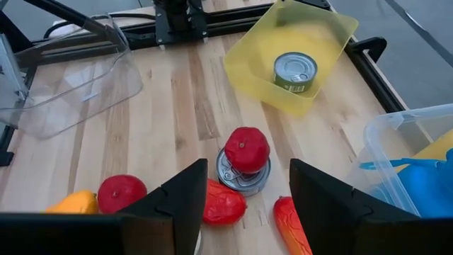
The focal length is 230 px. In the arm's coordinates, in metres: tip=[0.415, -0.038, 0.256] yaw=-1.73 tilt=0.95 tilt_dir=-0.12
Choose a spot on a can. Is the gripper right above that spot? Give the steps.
Can: pixel (294, 66)
Spot straight below the gripper: (244, 245)
Offset right in the picture ≈ 0.114 m
Offset up in the picture ≈ 0.319 m
Picture right, in the arm's axes = (cos(yaw), sin(yaw)) = (cos(-1.73), sin(-1.73)) = (-0.159, -0.987)
Picture up, in the arm's axes = (-sin(yaw), cos(yaw)) = (0.987, -0.159)
Move = offset right · picture right + offset up · picture up = 0.114 · (-0.159, -0.987) + 0.319 · (0.987, -0.159) = (0.297, -0.163) m
New position = tip + move = (0.415, -0.038) + (0.297, -0.163) = (0.712, -0.201) m
Distance to move = √(0.297² + (-0.163)²) = 0.339 m
Lined up (within 0.02 m)? 0.339 ≥ 0.02, so no
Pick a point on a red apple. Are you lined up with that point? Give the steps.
Red apple: pixel (122, 188)
Spot straight below the gripper: (244, 245)
Offset right in the picture ≈ -0.174 m
Offset up in the picture ≈ 0.067 m
Picture right, in the arm's axes = (cos(yaw), sin(yaw)) = (cos(-1.73), sin(-1.73)) = (-0.159, -0.987)
Picture up, in the arm's axes = (-sin(yaw), cos(yaw)) = (0.987, -0.159)
Move = offset right · picture right + offset up · picture up = -0.174 · (-0.159, -0.987) + 0.067 · (0.987, -0.159) = (0.094, 0.161) m
New position = tip + move = (0.415, -0.038) + (0.094, 0.161) = (0.509, 0.123) m
Distance to move = √(0.094² + 0.161²) = 0.186 m
Lined up (within 0.02 m)? 0.186 ≥ 0.02, so no
